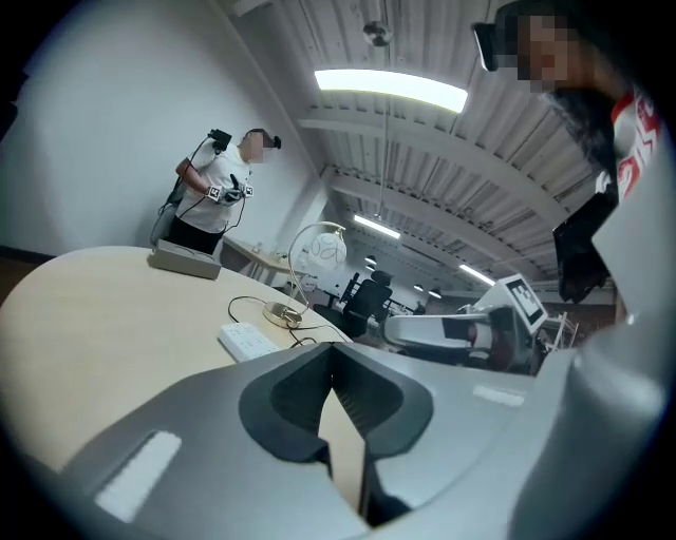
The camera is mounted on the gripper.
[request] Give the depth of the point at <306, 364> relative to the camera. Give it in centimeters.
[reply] about 7.9cm
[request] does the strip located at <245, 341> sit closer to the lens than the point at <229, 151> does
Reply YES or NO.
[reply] YES
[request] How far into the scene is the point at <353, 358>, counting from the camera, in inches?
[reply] about 3.3in
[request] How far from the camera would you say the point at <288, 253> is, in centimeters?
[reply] about 55.2cm
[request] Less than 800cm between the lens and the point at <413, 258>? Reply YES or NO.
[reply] YES
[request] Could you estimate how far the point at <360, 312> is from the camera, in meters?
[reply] about 1.690m
